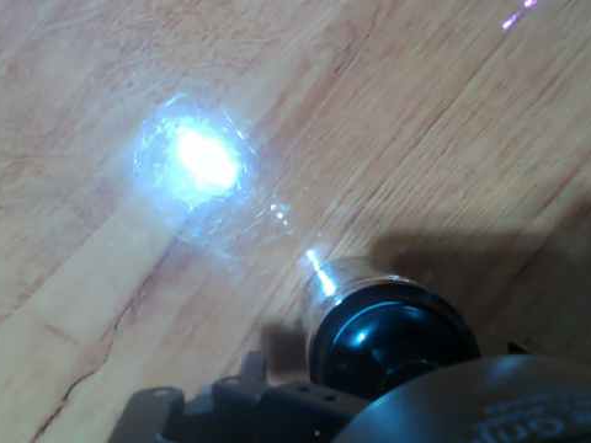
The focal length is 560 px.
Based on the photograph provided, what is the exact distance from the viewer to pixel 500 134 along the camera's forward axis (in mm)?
320

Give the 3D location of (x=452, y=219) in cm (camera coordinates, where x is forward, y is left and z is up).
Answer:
(32.1, -9.0, 0.1)

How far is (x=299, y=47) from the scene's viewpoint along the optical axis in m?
0.32

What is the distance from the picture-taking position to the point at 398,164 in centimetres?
31.9

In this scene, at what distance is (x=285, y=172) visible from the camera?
12.48 inches

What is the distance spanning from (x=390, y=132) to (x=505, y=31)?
0.282 feet

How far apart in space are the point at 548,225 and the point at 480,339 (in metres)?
0.08

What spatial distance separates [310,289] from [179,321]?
0.08m

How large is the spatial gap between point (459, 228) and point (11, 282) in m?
0.26

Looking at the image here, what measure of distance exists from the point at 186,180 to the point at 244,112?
0.166ft

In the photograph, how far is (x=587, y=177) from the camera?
32.3 cm

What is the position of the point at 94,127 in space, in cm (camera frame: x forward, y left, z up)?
(31.3, 11.3, 5.3)

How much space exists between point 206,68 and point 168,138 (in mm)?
45

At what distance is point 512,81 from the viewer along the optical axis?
1.048 ft

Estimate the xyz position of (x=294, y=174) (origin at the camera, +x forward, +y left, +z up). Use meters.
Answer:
(0.317, 0.000, 0.027)

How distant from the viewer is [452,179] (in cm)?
32.0

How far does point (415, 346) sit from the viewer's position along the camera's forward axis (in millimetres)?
185

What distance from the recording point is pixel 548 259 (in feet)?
1.06
